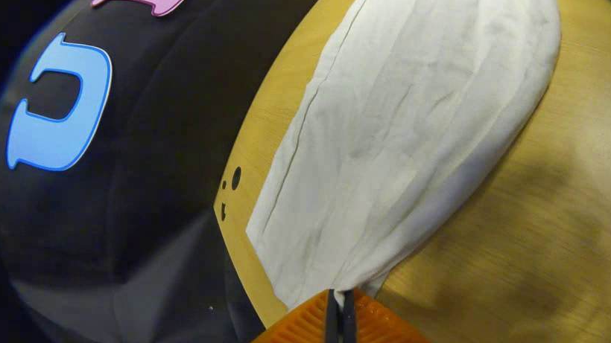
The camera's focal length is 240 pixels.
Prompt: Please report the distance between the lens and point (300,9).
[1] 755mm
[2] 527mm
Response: [2]

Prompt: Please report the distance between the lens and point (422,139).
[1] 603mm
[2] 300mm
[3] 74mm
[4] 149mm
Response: [4]

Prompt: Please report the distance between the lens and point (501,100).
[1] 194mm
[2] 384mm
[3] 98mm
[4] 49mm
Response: [3]

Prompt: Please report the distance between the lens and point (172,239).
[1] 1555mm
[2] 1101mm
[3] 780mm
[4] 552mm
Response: [4]

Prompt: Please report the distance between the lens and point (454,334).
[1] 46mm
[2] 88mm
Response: [2]

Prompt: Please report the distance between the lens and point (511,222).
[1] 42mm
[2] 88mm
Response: [2]

